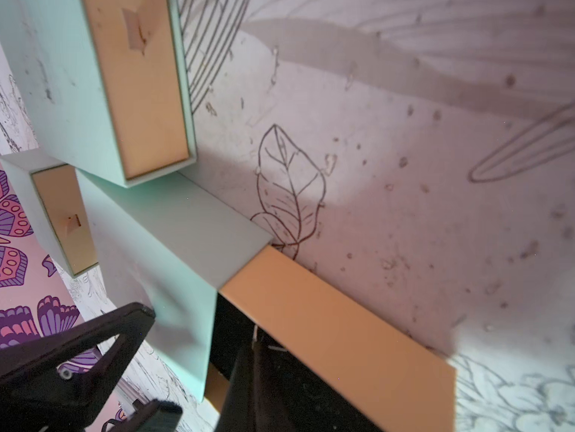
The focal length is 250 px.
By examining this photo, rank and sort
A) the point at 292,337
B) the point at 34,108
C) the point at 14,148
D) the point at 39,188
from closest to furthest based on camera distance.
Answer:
1. the point at 292,337
2. the point at 34,108
3. the point at 39,188
4. the point at 14,148

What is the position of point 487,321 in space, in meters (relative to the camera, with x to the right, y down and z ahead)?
(0.055, 0.027, 0.080)

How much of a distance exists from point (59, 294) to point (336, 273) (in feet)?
2.202

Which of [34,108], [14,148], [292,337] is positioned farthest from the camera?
[14,148]

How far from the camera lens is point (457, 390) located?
93 millimetres

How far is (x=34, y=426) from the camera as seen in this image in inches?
4.12

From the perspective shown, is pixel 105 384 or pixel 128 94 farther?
pixel 105 384

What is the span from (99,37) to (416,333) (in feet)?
0.440

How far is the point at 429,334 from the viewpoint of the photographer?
0.294 feet

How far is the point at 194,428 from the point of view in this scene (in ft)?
0.960

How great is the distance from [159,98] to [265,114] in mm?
43

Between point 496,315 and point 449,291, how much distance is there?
0.011 metres

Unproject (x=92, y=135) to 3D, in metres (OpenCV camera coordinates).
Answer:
(-0.074, -0.028, 0.086)

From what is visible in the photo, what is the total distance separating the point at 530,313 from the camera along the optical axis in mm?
74

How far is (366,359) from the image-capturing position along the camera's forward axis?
78mm

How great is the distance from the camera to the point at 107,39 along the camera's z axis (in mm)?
71

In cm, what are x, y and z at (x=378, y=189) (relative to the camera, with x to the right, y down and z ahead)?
(2.6, -0.7, 8.0)

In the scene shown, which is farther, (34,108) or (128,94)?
(34,108)

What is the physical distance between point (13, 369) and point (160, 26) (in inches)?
5.45

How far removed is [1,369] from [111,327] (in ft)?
0.136

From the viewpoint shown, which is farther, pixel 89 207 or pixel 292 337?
pixel 89 207

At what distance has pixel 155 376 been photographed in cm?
31.0

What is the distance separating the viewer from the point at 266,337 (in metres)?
0.090
